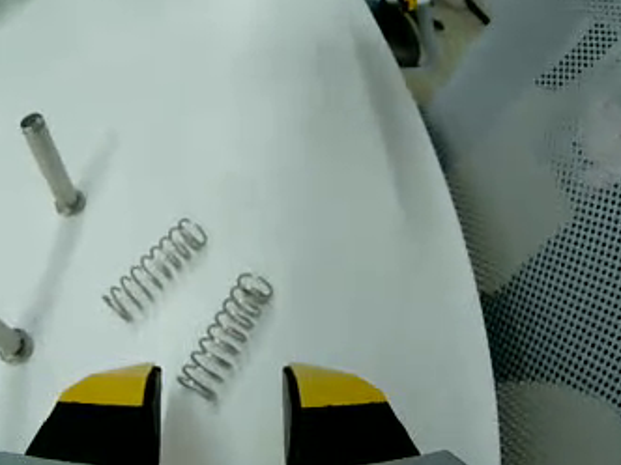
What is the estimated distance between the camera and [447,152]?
244mm

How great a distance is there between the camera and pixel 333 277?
175mm

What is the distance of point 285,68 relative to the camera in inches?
10.68

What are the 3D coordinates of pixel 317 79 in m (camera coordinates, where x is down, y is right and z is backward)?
(-0.107, 0.008, -0.266)

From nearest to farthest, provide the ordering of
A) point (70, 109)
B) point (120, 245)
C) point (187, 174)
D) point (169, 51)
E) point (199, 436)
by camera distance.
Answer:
point (199, 436), point (120, 245), point (187, 174), point (70, 109), point (169, 51)

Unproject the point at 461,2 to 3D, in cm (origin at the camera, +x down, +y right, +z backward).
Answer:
(-182.7, 138.3, -275.1)

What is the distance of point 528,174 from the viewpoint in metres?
0.192

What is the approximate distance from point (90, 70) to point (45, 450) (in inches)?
11.09

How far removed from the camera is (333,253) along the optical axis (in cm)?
18.2

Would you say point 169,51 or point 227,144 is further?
point 169,51

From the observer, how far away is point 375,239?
0.190 m

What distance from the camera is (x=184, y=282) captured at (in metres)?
0.162

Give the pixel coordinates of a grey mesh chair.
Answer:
[608, 230]

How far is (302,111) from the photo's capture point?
0.241 meters

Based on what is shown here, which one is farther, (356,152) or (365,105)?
(365,105)

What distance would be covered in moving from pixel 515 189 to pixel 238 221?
15.1cm

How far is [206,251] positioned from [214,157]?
0.060 metres

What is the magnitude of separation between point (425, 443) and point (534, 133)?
16.3 cm
